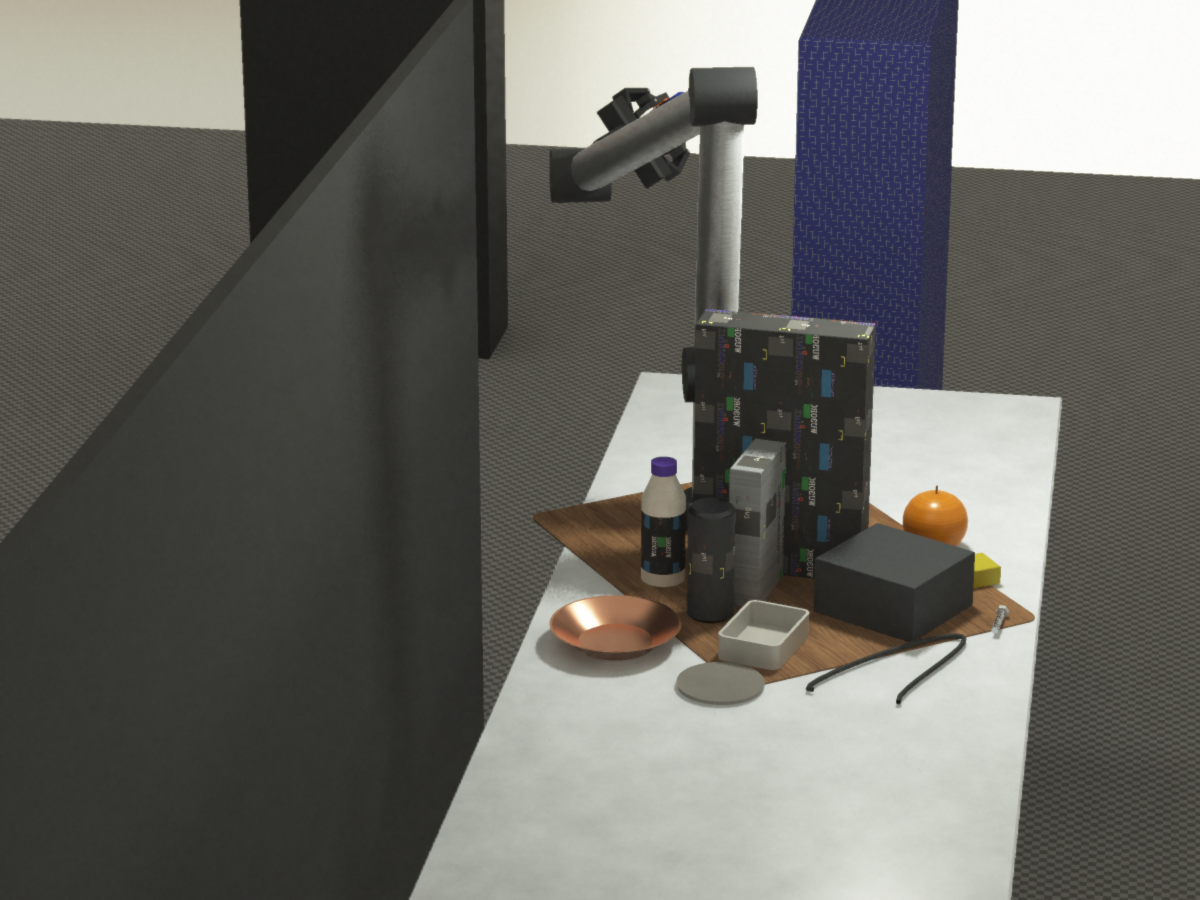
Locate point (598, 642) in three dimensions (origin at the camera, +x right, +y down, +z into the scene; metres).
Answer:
(-0.002, 0.213, 3.565)

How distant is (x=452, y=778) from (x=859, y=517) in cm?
94.8

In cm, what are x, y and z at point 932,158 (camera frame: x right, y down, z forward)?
(48.5, -42.6, 471.3)

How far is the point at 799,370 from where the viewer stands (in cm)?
363.2

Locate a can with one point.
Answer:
[710, 560]

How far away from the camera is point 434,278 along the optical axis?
4.07 meters

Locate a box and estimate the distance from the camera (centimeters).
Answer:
(894, 582), 355.7 centimeters

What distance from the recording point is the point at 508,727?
3386mm

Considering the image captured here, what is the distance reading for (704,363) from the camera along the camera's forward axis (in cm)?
365.8

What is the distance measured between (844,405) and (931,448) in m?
0.48

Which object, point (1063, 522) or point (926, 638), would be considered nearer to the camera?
point (926, 638)

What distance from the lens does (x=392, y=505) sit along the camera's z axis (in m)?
3.92

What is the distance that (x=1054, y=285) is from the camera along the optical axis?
23.930 ft

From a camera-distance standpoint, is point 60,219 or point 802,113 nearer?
point 802,113

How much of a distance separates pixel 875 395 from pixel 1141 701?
1.34 metres

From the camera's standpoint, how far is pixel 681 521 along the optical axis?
3.68 metres

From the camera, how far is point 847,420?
364.0cm

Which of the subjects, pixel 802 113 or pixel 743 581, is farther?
pixel 802 113

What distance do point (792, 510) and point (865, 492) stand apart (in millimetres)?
86
